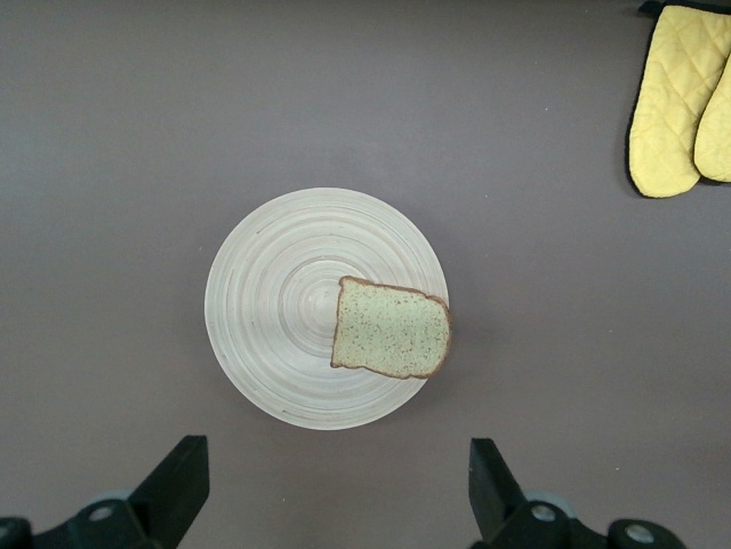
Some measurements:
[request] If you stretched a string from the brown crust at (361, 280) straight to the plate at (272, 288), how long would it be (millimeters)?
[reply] roughly 114 mm
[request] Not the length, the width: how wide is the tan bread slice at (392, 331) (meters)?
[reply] Maybe 0.140 m.
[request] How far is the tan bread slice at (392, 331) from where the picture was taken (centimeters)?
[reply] Around 53.8 cm.
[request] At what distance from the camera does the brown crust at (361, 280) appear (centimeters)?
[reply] It's roughly 54.8 cm from the lens.
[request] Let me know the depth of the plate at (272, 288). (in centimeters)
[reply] Looks like 56.1 cm.
